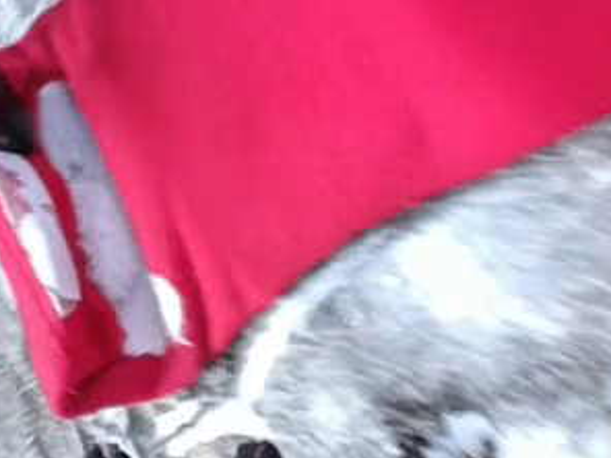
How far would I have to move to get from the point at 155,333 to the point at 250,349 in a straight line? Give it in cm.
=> 1.8cm.
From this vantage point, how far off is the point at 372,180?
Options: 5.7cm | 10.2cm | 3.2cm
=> 10.2cm
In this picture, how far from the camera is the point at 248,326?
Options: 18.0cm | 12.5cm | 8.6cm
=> 12.5cm
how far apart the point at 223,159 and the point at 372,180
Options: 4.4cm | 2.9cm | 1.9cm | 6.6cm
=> 2.9cm
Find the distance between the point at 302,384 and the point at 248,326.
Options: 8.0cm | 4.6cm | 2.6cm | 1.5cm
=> 1.5cm
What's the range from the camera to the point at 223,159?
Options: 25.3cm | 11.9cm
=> 11.9cm
